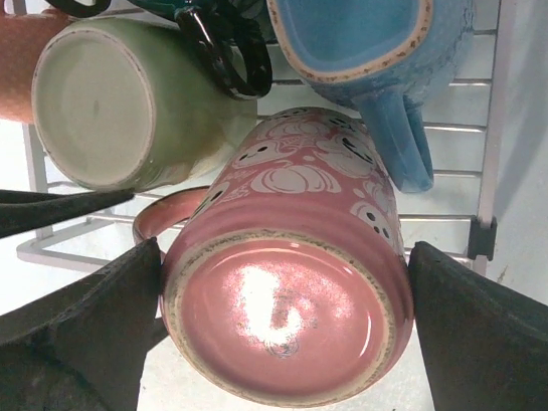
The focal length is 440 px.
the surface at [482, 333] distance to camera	90 mm
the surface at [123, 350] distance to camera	110 mm
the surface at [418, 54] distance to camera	135 mm
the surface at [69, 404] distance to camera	84 mm
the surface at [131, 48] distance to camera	186 mm
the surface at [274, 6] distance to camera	142 mm
